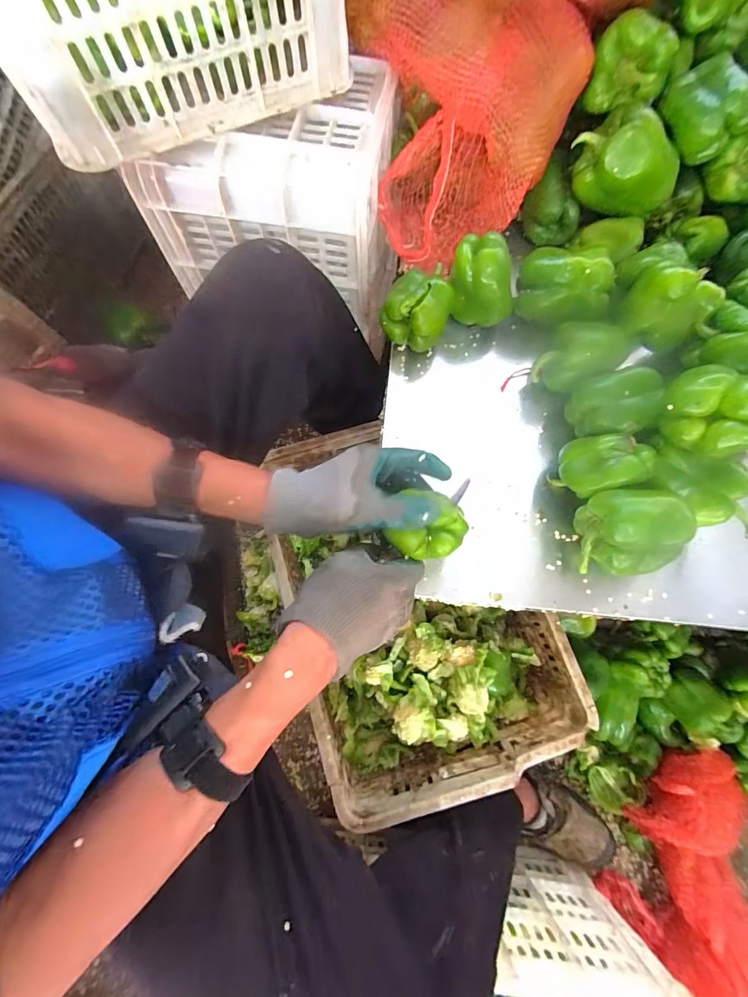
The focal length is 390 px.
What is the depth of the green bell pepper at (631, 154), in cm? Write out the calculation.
Endpoints: (627, 104), (627, 216)
Physical span ≈ 13.6 cm
Apparent span = 216 - 104 = 112 px
Distance from the camera = focal length * physical span / apparent span = 390 * 13.6 / 112 = 47.4 cm
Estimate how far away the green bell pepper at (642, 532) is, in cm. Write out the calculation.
Endpoints: (574, 530), (697, 530)
Physical span ≈ 12.7 cm
Apparent span = 697 - 574 = 123 px
Distance from the camera = focal length * physical span / apparent span = 390 * 12.7 / 123 = 40.3 cm
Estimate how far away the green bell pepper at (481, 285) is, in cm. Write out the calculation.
Endpoints: (484, 234), (486, 328)
Physical span ≈ 11.6 cm
Apparent span = sqrt((486 - 484)^2 + (328 - 234)^2) = 94 px
Distance from the camera = focal length * physical span / apparent span = 390 * 11.6 / 94 = 48.1 cm
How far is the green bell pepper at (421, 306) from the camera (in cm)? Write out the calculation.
Endpoints: (434, 274), (399, 348)
Physical span ≈ 10.2 cm
Apparent span = sqrt((434 - 399)^2 + (348 - 274)^2) = 82 px
Distance from the camera = focal length * physical span / apparent span = 390 * 10.2 / 82 = 48.5 cm
